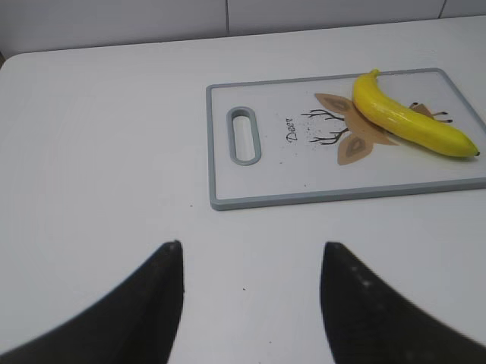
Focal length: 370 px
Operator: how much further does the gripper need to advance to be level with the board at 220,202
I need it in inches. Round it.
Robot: approx. 11 in
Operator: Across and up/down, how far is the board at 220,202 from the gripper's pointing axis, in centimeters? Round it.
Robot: left: 3 cm, down: 11 cm
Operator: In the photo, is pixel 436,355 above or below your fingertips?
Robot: below
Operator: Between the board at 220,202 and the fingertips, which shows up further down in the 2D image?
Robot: the fingertips
